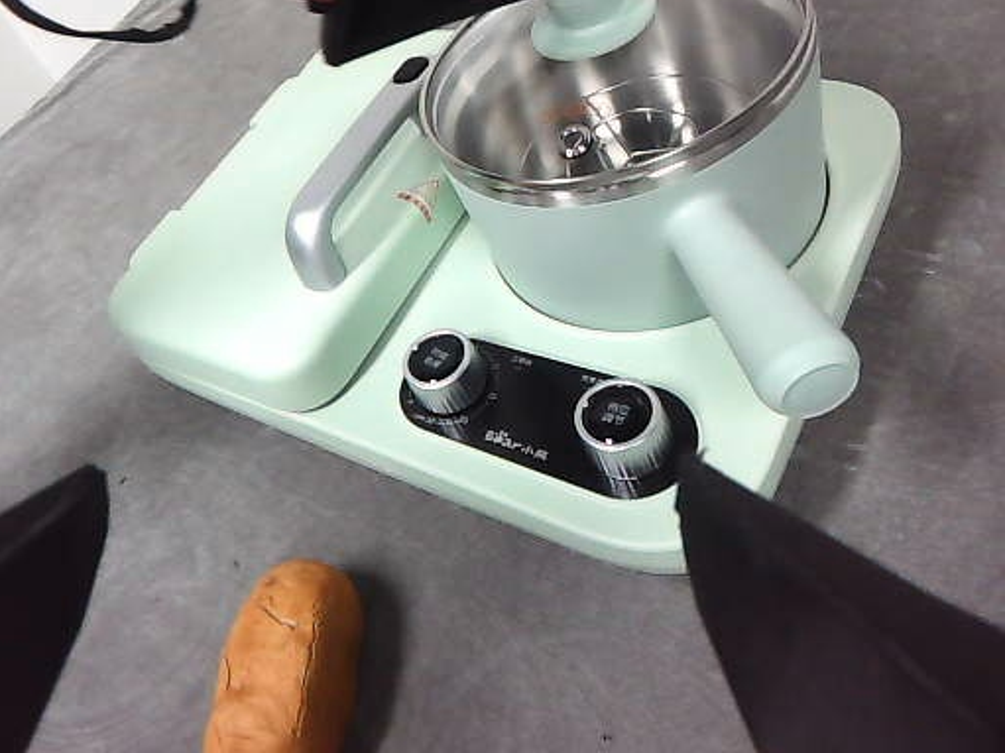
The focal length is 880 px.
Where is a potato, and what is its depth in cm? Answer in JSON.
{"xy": [290, 657], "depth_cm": 35.2}
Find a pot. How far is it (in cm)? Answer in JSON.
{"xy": [632, 234], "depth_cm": 33.2}
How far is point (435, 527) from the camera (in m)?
0.418
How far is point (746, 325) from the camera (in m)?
0.284
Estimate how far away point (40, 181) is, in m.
0.818
